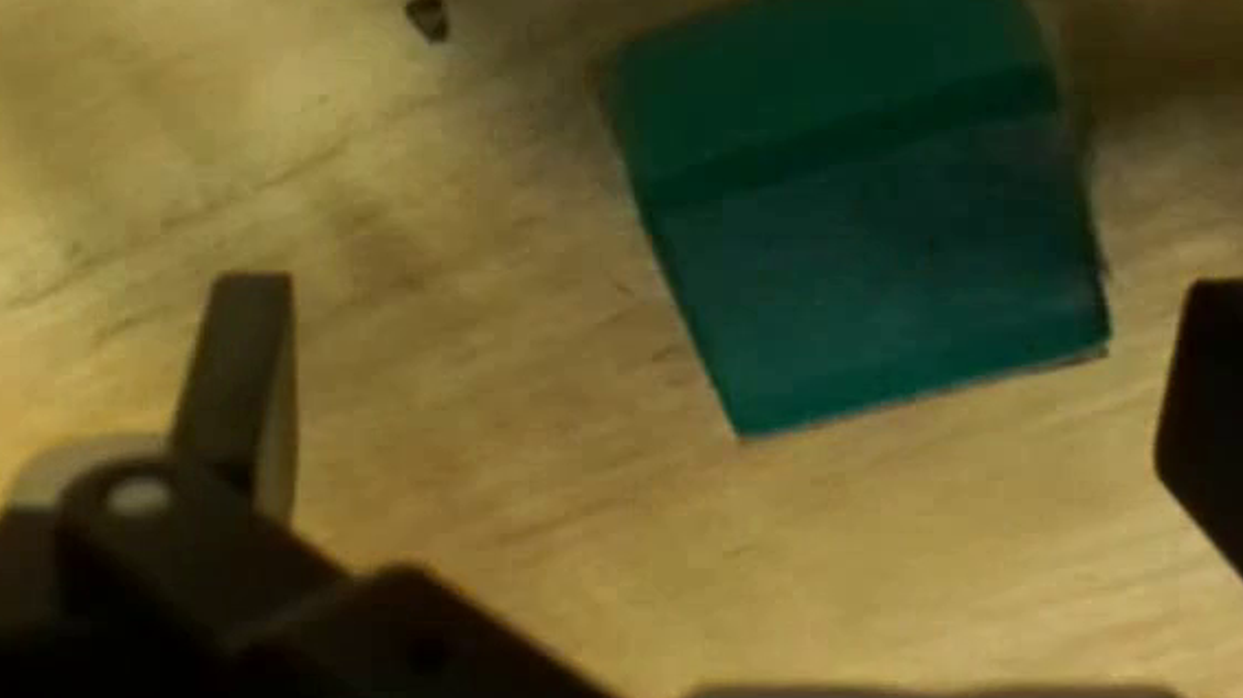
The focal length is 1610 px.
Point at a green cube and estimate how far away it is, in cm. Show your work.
Pixel: (846, 139)
Endpoints: (660, 259), (1069, 127)
Size in the image = √((1069 - 660)² + (259 - 127)²) = 430 px
Actual size ≈ 3.8 cm
Distance = focal length · actual size / size in the image = 1610 · 3.8 / 430 = 14.2 cm
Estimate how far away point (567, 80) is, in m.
0.18
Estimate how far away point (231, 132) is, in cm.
18.3
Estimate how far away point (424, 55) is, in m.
0.18
